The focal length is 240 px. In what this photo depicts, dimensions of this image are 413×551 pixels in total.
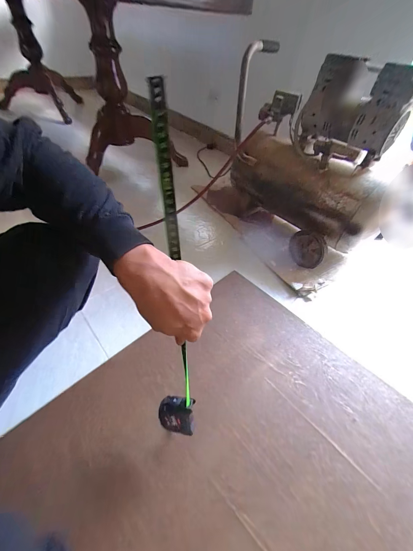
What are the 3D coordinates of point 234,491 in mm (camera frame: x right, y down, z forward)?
(55, 415, 456)

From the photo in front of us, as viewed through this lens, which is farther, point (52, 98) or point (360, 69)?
point (52, 98)

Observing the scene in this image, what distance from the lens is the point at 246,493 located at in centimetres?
45.5

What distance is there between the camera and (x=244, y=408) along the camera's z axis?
0.548 m

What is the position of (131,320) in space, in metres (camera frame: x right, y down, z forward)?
(-0.219, 0.131, 0.691)

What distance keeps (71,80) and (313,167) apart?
1.769 metres

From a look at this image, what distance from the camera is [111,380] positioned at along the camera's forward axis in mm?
577

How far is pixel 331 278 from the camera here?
2.801 feet

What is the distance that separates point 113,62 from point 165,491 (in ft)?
4.819

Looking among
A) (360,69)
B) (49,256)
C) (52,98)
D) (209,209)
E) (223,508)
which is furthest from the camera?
(52,98)

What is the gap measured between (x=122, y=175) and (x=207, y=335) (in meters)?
1.029

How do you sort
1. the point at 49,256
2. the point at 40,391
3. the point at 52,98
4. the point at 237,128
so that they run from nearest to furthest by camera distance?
1. the point at 49,256
2. the point at 40,391
3. the point at 237,128
4. the point at 52,98

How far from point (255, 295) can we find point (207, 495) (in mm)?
511

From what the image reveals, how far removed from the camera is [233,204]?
1.088 m

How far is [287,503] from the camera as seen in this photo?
446mm

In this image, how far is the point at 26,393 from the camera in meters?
0.526

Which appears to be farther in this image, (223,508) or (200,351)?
(200,351)

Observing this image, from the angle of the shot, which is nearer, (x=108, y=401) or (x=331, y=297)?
(x=108, y=401)

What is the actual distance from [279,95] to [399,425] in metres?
1.006

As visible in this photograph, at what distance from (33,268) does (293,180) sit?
80.8 cm

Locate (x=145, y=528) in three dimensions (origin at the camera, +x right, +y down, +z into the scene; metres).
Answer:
(-0.107, 0.444, 0.417)

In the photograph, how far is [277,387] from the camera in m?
0.591

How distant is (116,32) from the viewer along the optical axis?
1116 mm
